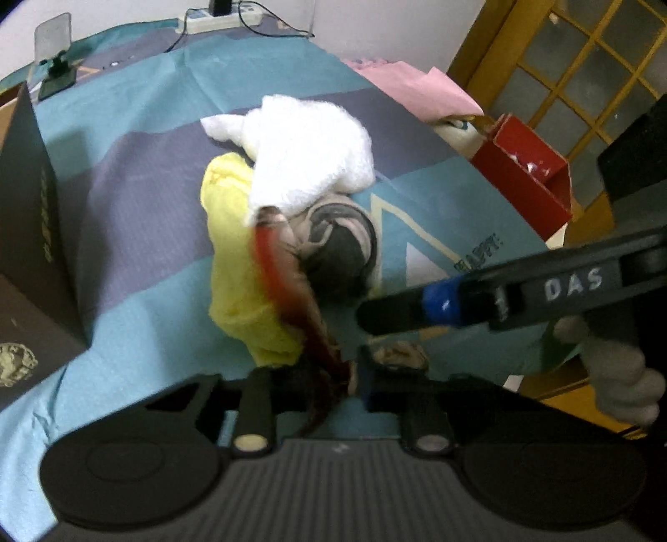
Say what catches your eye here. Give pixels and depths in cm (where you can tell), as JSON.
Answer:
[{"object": "patterned scarf", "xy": [288, 271]}, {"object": "bedsheet", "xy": [138, 175], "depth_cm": 20.6}, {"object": "white towel", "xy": [309, 150], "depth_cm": 16.5}]

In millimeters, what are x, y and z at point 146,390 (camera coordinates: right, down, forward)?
(-108, 63, 138)

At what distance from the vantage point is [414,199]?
27.6 cm

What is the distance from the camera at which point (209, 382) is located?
0.085 m

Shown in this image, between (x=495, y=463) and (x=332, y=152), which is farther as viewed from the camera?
(x=332, y=152)

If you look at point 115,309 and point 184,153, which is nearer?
point 115,309

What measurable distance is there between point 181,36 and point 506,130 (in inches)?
26.53

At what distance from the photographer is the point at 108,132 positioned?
0.222 metres

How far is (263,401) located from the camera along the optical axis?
7.4 cm

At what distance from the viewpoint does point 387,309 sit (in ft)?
0.410

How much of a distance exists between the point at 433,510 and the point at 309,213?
0.524 ft

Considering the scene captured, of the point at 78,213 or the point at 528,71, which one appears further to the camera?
the point at 528,71

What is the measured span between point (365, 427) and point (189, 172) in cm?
22.9

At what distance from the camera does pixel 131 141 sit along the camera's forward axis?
21.5 cm

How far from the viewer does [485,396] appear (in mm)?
75

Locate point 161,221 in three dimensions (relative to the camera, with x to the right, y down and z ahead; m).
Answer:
(-0.129, -0.040, 0.194)

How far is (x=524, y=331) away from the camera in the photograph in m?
0.237

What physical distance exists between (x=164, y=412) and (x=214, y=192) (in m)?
0.153
